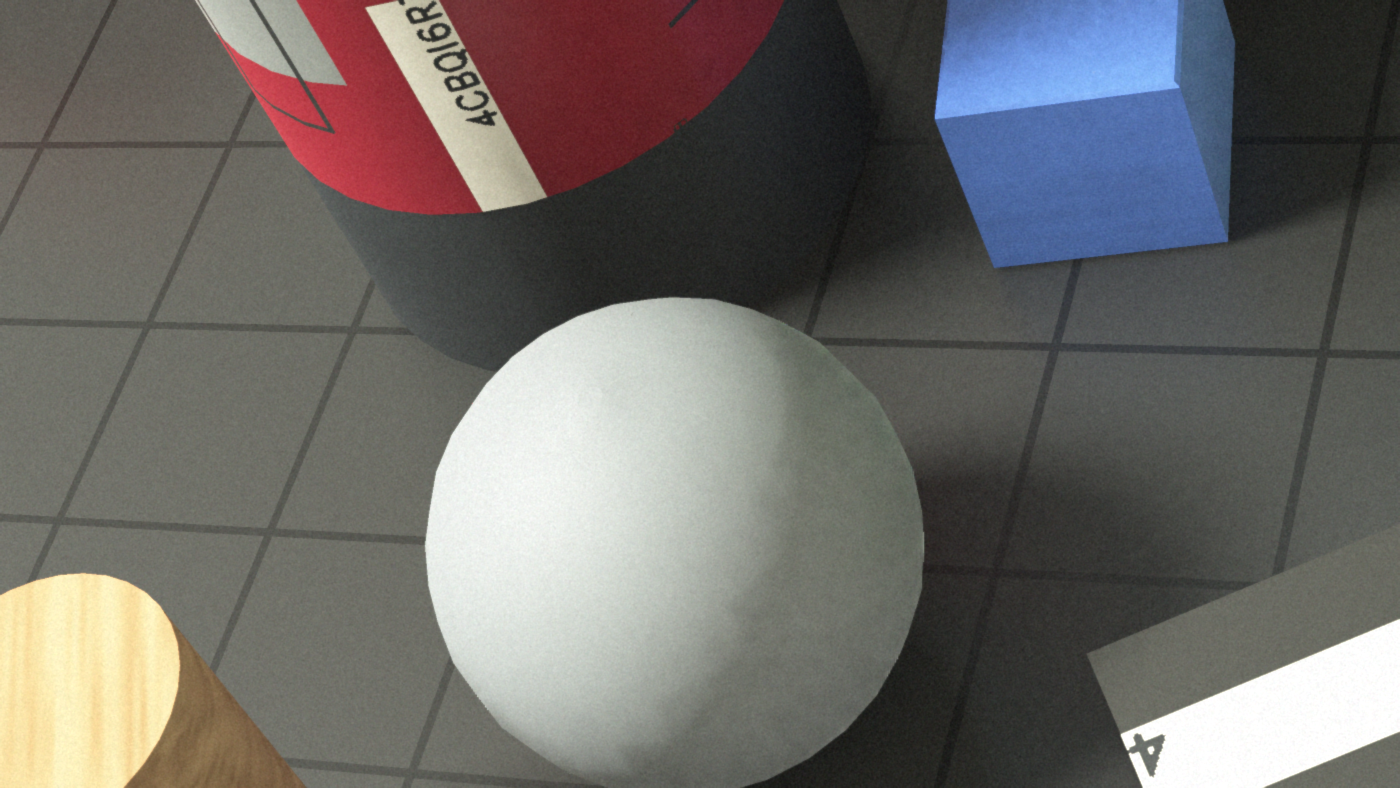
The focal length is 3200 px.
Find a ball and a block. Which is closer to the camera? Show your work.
Ball: at (675, 546), depth ~ 39.6 cm
Block: at (1089, 124), depth ~ 45.7 cm
Comparison: 39.6 < 45.7
Closer to the camera: ball
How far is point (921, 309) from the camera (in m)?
0.486
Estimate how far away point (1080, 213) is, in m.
0.472
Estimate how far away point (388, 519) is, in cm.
49.5
